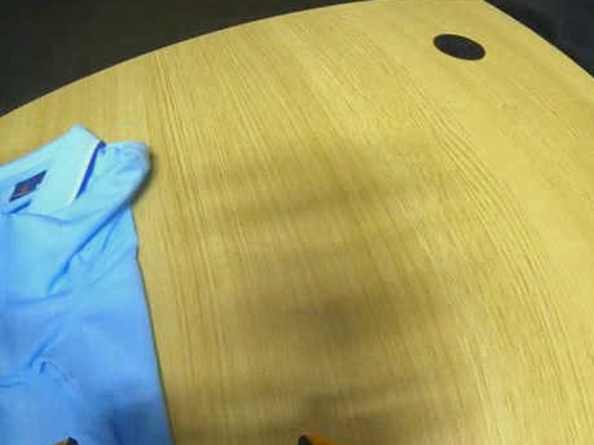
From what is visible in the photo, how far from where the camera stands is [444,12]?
42.7cm

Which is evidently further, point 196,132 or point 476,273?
point 196,132

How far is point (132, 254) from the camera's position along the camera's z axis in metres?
0.270

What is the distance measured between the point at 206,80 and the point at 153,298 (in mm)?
255

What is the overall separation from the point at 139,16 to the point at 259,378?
0.425 metres

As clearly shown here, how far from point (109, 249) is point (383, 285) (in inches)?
7.46

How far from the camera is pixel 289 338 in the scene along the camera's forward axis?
0.739ft

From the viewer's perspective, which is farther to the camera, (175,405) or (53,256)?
(53,256)

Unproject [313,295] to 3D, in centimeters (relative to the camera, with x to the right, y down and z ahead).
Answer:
(1.1, 4.8, 24.0)

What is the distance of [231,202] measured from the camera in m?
0.288

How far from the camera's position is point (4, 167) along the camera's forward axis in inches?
13.63

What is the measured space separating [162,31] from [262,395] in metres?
0.437

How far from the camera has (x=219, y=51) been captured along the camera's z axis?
417 mm

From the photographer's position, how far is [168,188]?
30.4cm

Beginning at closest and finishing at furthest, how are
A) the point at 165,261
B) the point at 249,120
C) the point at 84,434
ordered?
the point at 84,434
the point at 165,261
the point at 249,120

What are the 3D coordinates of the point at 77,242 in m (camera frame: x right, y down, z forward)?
(-0.159, 0.014, 0.271)

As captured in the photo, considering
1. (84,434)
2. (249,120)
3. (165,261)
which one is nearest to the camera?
(84,434)

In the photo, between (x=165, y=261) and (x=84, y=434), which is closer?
(x=84, y=434)

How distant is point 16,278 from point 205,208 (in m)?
0.160

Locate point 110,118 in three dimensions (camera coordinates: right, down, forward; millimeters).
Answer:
(-179, -125, 375)

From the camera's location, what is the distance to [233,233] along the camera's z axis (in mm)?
272

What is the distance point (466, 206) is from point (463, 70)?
0.598ft

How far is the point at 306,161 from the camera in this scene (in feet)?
0.992
